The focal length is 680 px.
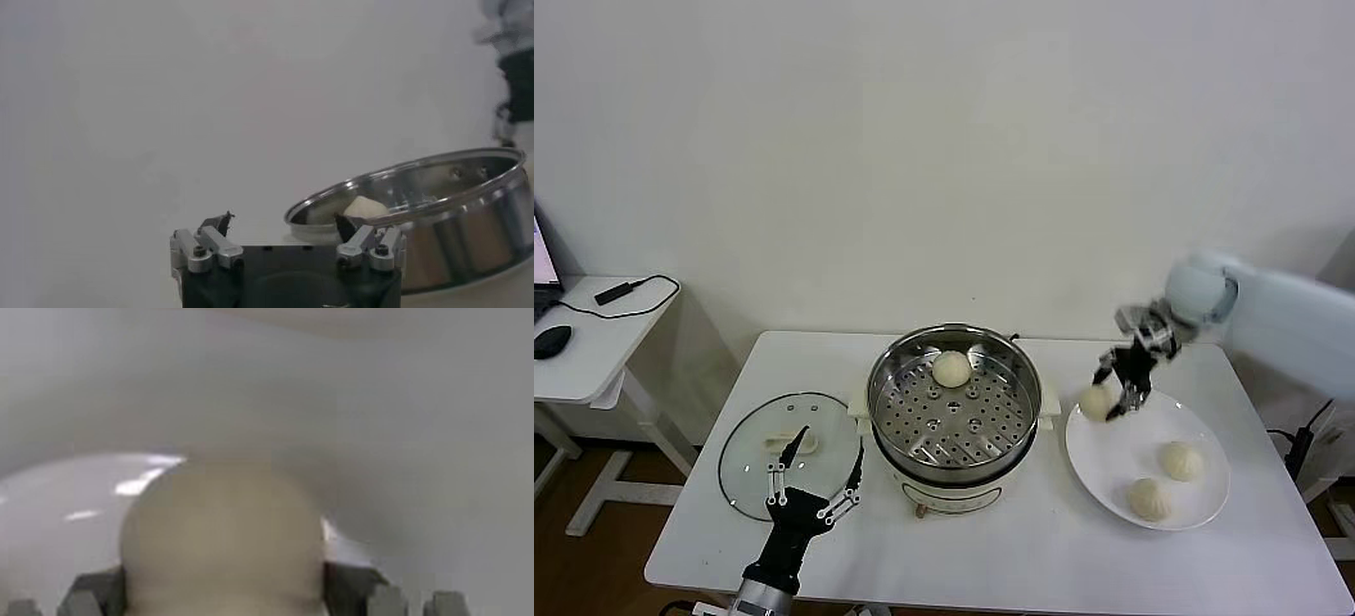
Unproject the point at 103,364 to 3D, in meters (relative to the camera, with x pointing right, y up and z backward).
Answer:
(-0.091, 0.054, -0.367)

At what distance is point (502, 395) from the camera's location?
0.401m

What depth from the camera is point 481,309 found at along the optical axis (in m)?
0.406

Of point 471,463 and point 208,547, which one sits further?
point 471,463

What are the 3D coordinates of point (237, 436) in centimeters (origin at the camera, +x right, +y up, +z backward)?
(-1.7, 1.4, -37.4)

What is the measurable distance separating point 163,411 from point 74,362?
56 millimetres

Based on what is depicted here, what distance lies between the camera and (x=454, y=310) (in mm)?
403

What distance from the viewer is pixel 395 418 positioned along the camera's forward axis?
0.390 meters

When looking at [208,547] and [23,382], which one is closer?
[208,547]

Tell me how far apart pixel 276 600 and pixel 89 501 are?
142mm

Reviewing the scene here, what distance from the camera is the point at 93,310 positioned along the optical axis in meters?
0.369

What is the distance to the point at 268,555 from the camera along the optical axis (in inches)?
9.11

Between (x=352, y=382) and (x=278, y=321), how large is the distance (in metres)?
0.055

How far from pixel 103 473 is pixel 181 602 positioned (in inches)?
4.93

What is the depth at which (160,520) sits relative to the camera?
233mm

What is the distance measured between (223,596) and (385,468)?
181 millimetres

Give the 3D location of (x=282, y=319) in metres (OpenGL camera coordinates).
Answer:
(0.008, 0.082, -0.386)

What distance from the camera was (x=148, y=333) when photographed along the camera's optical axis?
373 millimetres

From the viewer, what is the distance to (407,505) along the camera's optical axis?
385 millimetres

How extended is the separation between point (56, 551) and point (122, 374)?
0.102 m
